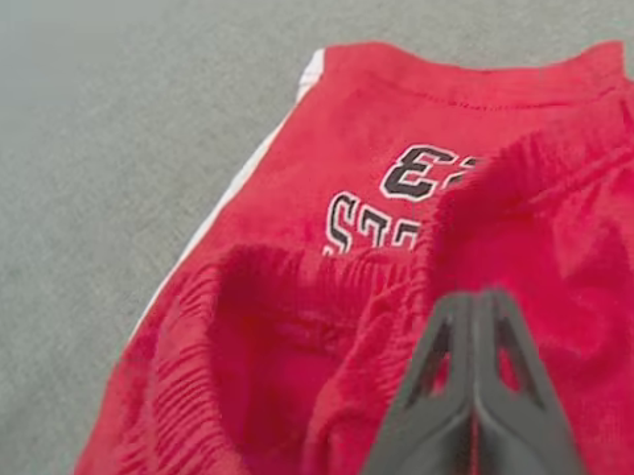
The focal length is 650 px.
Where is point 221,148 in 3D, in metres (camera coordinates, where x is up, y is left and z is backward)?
(0.038, 0.038, -0.307)

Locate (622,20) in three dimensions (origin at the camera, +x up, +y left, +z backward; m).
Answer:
(0.099, -0.134, -0.273)

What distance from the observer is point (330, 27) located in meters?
0.362

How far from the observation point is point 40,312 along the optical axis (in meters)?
0.280

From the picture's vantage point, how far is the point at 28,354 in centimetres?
26.6

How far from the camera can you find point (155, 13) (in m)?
0.434

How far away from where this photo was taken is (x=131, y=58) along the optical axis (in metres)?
0.408

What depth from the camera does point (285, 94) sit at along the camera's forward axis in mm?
321

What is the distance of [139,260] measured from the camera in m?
0.274

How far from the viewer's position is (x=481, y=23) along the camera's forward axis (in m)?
0.313

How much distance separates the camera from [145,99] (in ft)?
1.215
